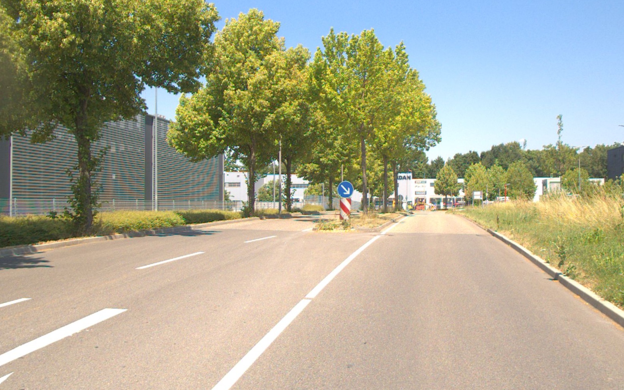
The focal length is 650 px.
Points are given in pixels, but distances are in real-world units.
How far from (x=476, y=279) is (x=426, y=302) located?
2691mm

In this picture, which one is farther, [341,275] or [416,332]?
[341,275]

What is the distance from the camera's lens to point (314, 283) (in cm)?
1000

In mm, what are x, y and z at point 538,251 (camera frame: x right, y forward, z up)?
(4942, 14073, -1175)

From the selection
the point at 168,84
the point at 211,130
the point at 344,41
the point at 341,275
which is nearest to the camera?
the point at 341,275

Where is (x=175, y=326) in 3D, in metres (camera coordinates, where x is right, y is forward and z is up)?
(-1.40, 6.75, -1.29)

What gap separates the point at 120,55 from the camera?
56.3 ft

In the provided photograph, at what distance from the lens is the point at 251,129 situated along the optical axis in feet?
102

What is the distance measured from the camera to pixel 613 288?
8969 millimetres

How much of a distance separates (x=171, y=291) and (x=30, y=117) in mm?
10110

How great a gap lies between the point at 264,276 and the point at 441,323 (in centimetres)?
379

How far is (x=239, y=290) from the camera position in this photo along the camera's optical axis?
29.4 feet

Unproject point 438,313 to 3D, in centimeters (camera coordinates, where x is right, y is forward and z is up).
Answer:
(154, 789, -137)

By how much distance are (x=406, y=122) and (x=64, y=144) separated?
68.0ft

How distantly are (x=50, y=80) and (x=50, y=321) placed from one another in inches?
441

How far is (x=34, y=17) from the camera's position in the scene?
14.9 m

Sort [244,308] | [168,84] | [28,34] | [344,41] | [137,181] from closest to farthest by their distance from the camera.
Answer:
[244,308] < [28,34] < [168,84] < [344,41] < [137,181]

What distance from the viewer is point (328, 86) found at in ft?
93.2

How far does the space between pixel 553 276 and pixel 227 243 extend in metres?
8.20

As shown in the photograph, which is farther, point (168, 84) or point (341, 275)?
point (168, 84)

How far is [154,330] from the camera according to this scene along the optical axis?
6.61m

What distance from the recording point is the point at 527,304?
28.6 feet

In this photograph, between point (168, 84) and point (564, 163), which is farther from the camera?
point (564, 163)
